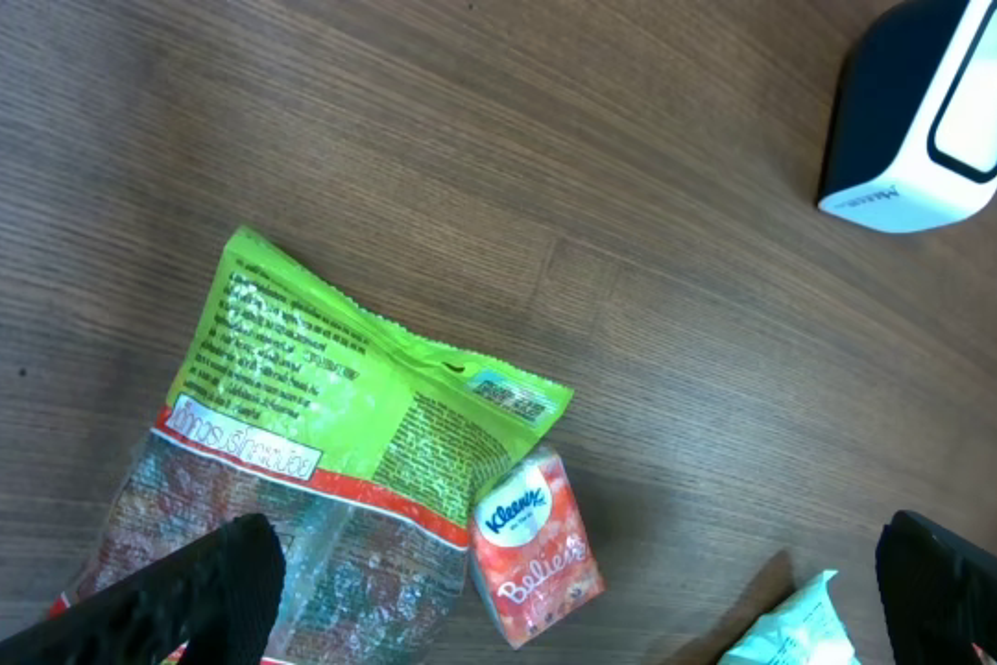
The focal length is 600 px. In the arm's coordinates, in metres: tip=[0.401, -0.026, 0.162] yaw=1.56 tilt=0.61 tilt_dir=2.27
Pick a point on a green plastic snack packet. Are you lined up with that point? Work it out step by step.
Green plastic snack packet: at (342, 425)
Where the gripper would land, going straight down: (404, 400)
Offset right in the image ≈ -0.020 m
Offset up in the image ≈ -0.007 m
Image right, in the arm's axes = (cos(yaw), sin(yaw)) = (cos(1.56), sin(1.56)) = (0.011, 1.000)
Image up, in the arm's axes = (-sin(yaw), cos(yaw)) = (-1.000, 0.011)
Move = offset right × image right + offset up × image up = -0.020 × (0.011, 1.000) + (-0.007) × (-1.000, 0.011) = (0.007, -0.020) m
Target = tip + move = (0.401, -0.026) + (0.007, -0.020) = (0.408, -0.046) m
Length of the move = √(0.007² + (-0.020)²) = 0.021 m
Lined up (within 0.02 m)? 0.021 ≥ 0.02, so no
